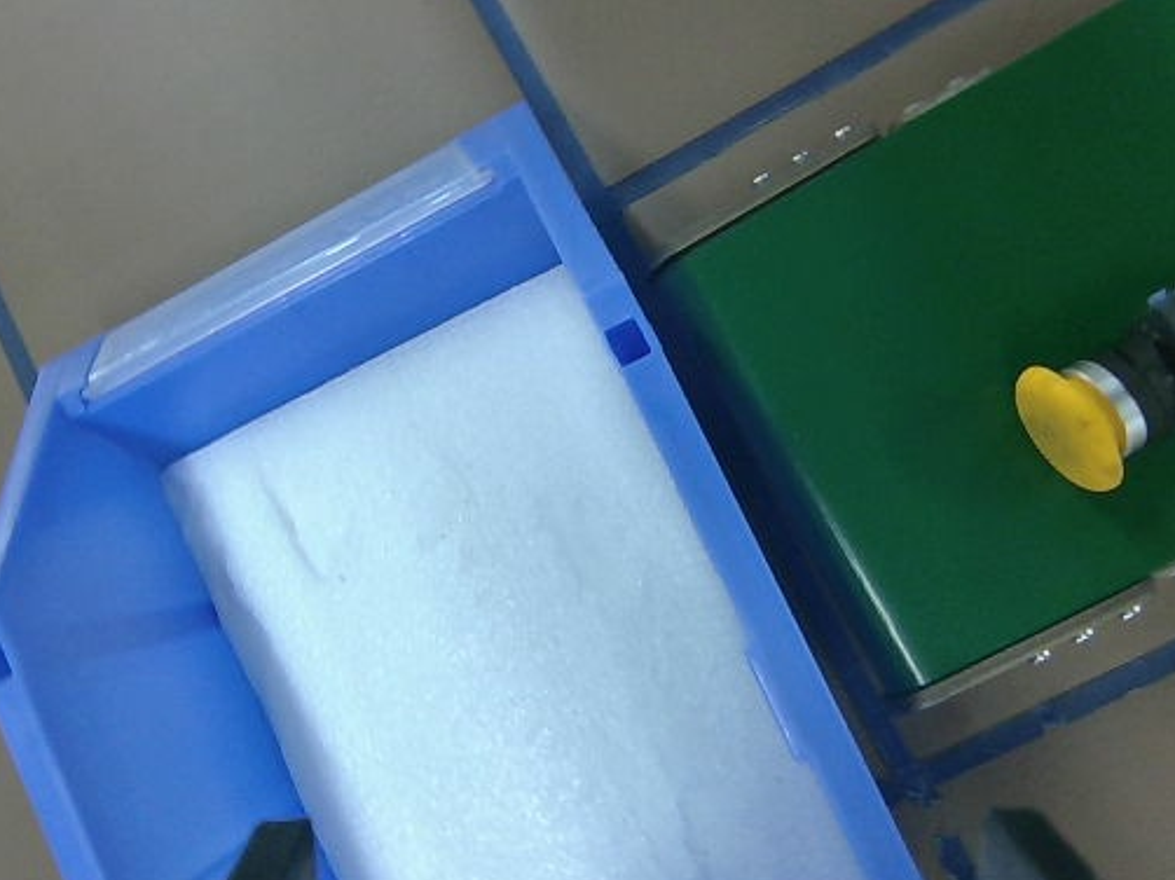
| the yellow button at (1070, 417) distance from viewpoint | 296 mm |
| object width the yellow button at (1070, 417) | 38 mm |
